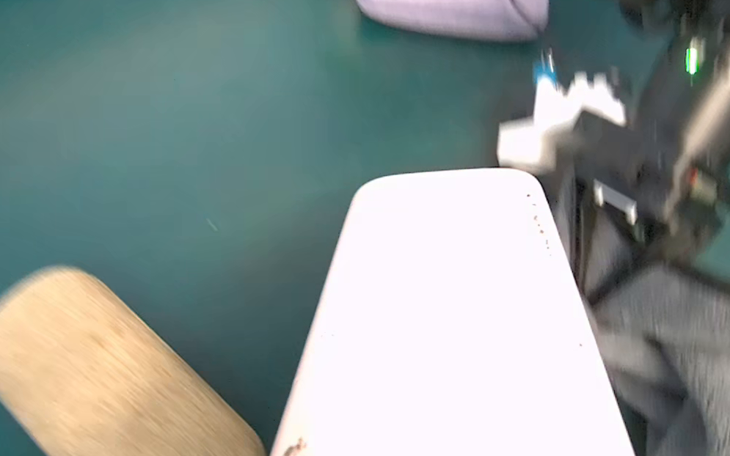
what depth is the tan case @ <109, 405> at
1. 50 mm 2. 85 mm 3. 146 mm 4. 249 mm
4
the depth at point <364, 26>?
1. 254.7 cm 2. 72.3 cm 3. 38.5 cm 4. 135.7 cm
3
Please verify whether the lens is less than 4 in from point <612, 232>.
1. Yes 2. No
2
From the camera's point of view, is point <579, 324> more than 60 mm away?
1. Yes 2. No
1
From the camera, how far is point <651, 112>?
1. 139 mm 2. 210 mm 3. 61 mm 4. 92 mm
2
